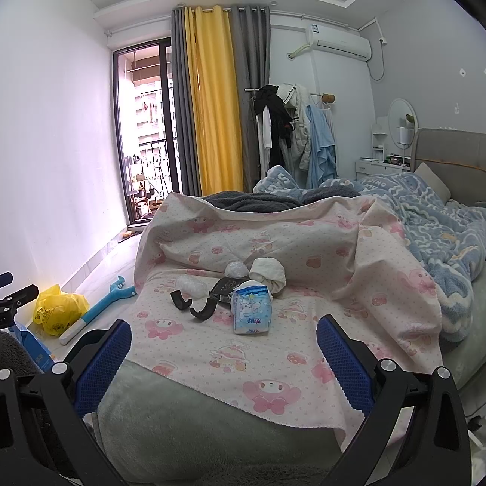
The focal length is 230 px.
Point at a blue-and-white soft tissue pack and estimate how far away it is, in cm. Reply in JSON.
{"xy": [252, 299], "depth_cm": 35.1}
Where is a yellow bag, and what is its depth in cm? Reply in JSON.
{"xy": [57, 311], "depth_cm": 91.6}
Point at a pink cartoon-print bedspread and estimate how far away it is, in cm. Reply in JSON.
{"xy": [343, 255], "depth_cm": 40.3}
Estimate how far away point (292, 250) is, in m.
0.441
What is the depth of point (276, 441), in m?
0.189
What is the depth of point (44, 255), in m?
1.092
